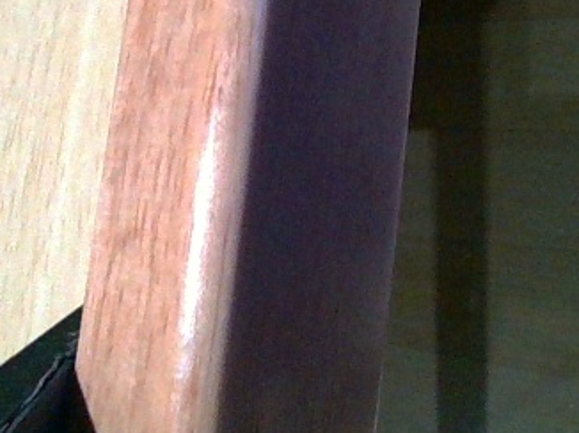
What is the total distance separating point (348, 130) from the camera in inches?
3.66

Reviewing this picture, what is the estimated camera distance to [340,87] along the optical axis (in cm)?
9.0

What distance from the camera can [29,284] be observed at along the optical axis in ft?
0.446

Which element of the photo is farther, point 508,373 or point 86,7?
point 508,373

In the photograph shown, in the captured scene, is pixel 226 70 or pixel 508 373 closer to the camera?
pixel 226 70

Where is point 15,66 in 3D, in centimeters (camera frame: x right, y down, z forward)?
(-5.5, -3.1, 14.7)

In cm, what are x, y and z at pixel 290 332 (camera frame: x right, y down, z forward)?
(0.0, 1.4, 8.6)

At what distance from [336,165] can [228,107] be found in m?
0.020

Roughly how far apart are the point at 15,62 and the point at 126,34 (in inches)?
2.84

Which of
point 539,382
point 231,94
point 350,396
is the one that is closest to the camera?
point 231,94

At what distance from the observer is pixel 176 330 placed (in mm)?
76

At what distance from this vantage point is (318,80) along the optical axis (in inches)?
3.42

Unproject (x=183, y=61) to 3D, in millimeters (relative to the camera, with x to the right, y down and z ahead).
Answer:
(-12, -18, 80)

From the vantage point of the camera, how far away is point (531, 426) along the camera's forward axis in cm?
67.7

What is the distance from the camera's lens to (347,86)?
3.61 inches

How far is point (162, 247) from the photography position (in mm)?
79

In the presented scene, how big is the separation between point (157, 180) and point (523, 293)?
2.182 ft

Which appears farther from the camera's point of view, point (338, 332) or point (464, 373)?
point (464, 373)

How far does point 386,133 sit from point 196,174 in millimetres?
34

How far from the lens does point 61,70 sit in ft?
0.457

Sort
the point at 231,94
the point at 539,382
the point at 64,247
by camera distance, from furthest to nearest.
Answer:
the point at 539,382 → the point at 64,247 → the point at 231,94

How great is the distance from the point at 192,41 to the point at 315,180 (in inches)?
0.87
